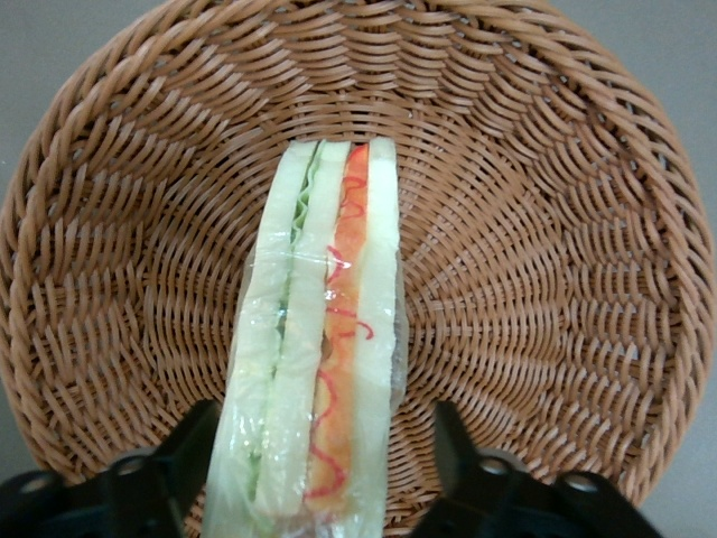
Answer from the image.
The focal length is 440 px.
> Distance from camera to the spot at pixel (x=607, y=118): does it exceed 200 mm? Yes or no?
No
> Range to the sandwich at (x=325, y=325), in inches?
It's about 5.4 in away.
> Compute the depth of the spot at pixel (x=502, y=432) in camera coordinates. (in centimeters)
The spot at pixel (x=502, y=432) sits about 23.5 cm away.
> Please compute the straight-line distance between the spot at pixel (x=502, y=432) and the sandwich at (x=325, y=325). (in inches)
Around 5.9 in.
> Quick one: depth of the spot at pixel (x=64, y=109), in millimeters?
The camera is 156 mm from the spot at pixel (x=64, y=109).
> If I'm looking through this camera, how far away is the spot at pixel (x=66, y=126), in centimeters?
That's 15.5 cm.
